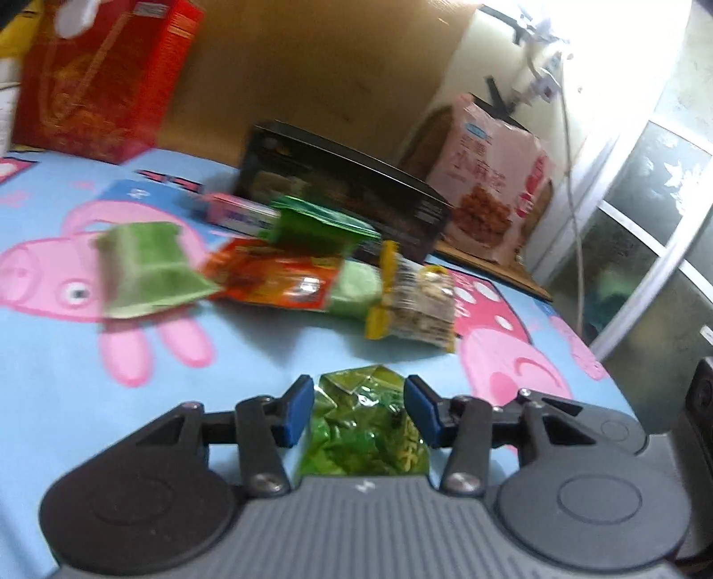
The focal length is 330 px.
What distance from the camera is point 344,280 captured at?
0.23 metres

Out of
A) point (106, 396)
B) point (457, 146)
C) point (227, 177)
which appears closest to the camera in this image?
point (106, 396)

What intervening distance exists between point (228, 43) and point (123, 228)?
13.17 inches

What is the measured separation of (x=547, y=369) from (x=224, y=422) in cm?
33.8

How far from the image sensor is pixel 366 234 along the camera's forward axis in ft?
0.72

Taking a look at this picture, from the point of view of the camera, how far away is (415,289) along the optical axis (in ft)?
0.70

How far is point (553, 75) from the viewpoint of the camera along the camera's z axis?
1.326 feet

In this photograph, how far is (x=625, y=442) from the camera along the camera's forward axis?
0.407ft

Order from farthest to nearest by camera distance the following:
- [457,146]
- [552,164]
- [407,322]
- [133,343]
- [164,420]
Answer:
[552,164]
[457,146]
[407,322]
[133,343]
[164,420]

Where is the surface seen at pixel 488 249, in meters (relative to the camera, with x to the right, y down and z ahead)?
(0.205, -0.094, 0.524)

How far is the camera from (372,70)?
38.1cm

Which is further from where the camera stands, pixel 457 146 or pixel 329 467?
pixel 457 146

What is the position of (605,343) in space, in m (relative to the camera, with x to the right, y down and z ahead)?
(0.456, 0.071, 0.506)

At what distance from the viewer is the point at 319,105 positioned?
1.332 ft

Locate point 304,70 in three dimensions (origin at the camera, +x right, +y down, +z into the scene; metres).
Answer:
(-0.083, -0.320, 0.362)

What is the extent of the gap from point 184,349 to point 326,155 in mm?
199

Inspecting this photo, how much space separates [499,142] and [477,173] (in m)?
0.07

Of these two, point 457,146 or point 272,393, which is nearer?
point 272,393

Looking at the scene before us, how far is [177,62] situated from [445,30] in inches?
14.73

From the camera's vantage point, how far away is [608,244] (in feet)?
1.87

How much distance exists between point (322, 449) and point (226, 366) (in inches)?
2.63

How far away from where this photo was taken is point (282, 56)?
340 mm
